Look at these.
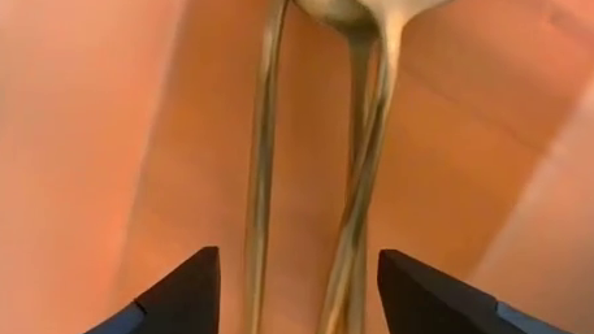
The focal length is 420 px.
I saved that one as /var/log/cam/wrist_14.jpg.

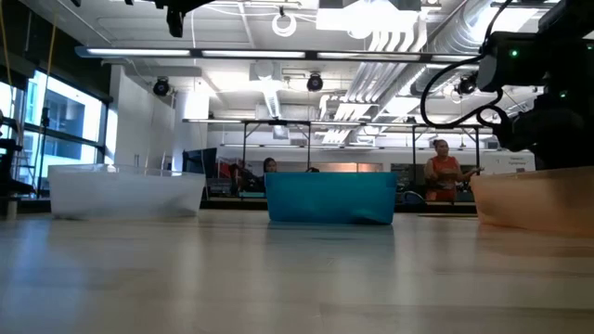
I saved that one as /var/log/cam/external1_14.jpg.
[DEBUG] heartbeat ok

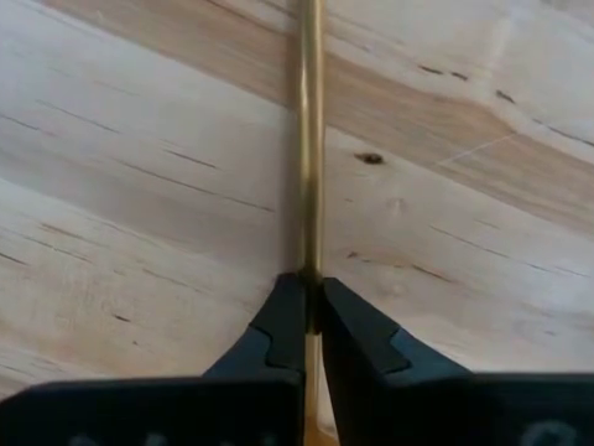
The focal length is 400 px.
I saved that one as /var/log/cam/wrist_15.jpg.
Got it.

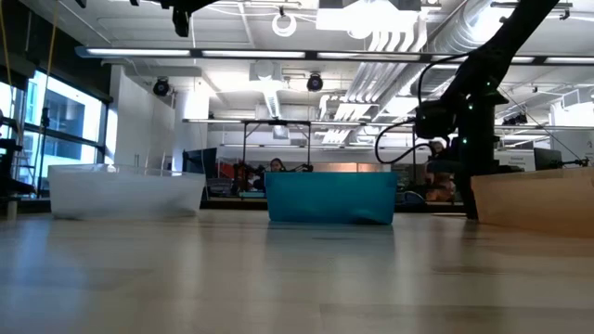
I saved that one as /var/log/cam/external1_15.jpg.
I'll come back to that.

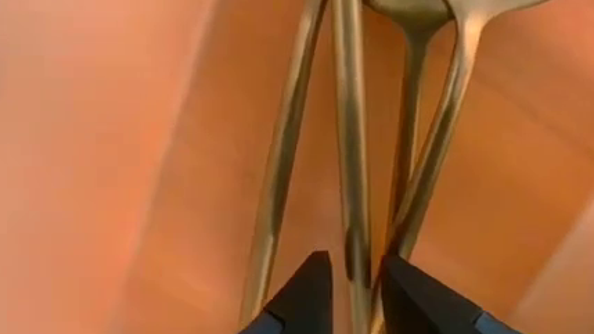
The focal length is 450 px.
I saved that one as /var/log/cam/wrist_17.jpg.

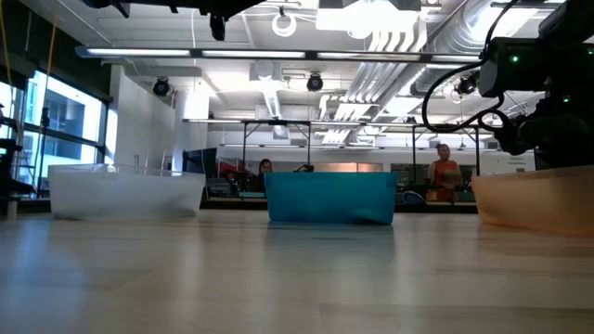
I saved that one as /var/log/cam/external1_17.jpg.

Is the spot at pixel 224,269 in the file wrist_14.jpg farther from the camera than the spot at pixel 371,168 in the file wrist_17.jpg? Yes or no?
Yes
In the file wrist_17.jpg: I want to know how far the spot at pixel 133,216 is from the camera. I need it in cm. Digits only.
13
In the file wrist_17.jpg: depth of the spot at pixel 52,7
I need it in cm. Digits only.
11
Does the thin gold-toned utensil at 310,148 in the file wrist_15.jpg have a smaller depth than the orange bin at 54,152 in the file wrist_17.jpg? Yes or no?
Yes
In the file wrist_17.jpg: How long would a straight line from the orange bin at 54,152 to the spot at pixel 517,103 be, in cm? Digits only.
12
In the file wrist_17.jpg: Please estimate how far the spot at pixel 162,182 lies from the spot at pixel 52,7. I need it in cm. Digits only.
5
